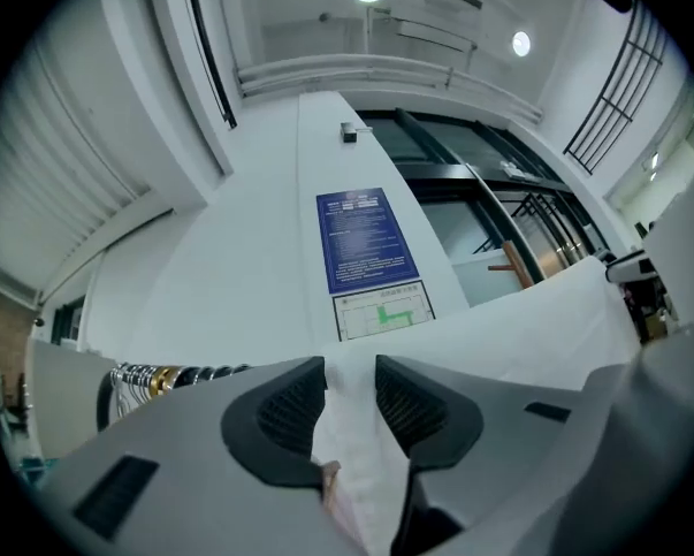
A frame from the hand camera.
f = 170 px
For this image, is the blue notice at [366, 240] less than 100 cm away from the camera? yes
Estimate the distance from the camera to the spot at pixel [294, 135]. roughly 103 cm
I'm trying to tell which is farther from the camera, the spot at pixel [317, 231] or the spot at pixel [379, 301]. the spot at pixel [317, 231]
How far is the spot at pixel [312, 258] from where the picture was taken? roughly 59 cm
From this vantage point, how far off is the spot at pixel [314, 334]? roughly 49 cm
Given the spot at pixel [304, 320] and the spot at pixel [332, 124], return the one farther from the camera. the spot at pixel [332, 124]
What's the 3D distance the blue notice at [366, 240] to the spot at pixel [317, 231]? roughly 19 cm
